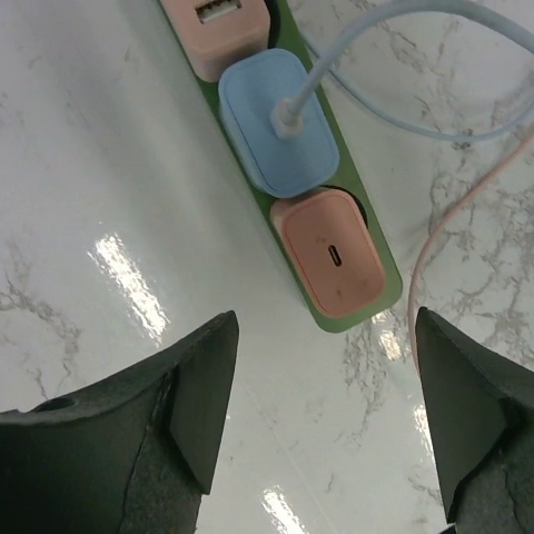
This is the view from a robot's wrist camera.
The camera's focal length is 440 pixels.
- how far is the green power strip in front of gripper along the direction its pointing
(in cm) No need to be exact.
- Around 7 centimeters forward.
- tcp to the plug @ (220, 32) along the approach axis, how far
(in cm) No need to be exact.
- Estimated 5 centimeters.
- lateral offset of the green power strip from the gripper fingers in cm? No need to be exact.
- Approximately 1 centimeter to the right.
